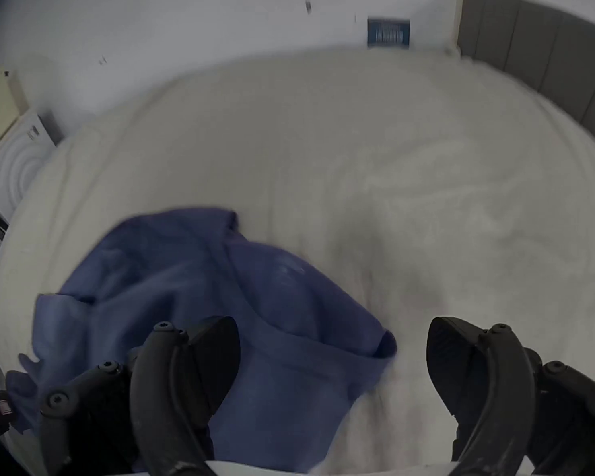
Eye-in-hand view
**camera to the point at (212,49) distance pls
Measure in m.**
0.67 m

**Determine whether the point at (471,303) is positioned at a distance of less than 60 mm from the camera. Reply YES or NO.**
NO

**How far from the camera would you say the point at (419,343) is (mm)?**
137 mm

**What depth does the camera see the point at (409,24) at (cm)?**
54 cm

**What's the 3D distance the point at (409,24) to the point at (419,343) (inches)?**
41 in

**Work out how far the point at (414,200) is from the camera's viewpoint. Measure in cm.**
20 cm

